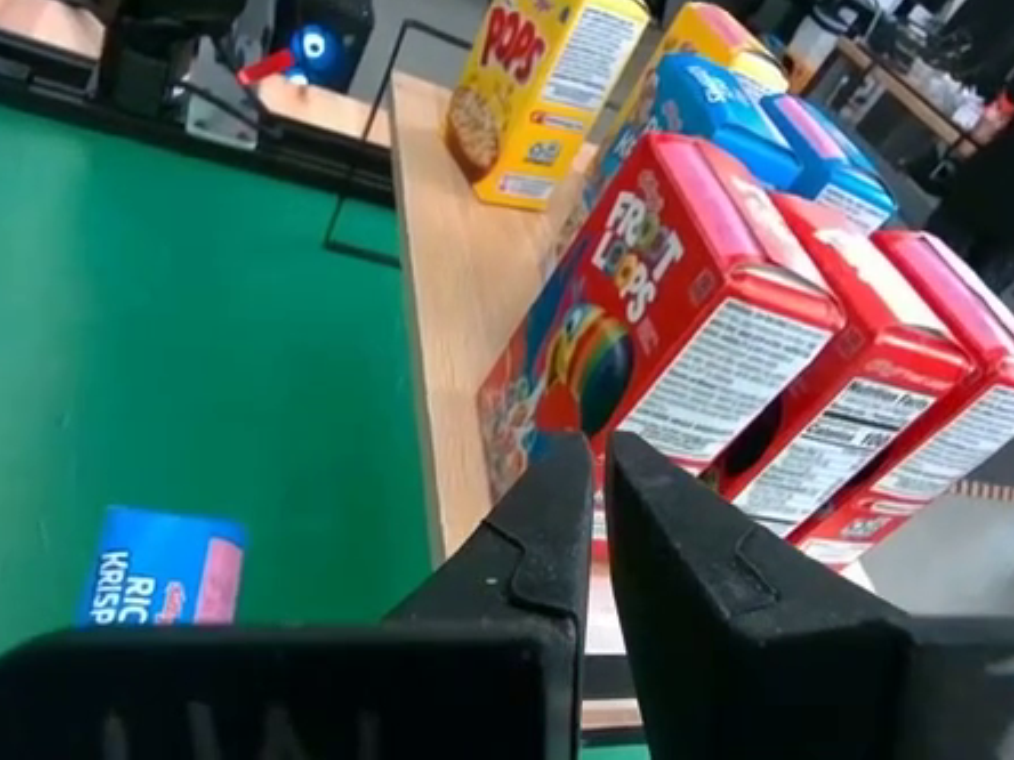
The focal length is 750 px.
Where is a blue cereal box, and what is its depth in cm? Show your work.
Pixel: (167, 569)
Opposite edges: (96, 564), (238, 582)
Span in the image = √((238 - 96)² + (582 - 564)²) = 143 px
Actual span ≈ 3.8 cm
Depth = focal length × actual span / span in the image = 750 × 3.8 / 143 = 19.9 cm
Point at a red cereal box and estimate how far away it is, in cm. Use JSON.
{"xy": [1010, 393], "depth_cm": 22.6}
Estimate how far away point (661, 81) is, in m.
0.309
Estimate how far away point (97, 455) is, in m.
0.356
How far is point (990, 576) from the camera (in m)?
2.158
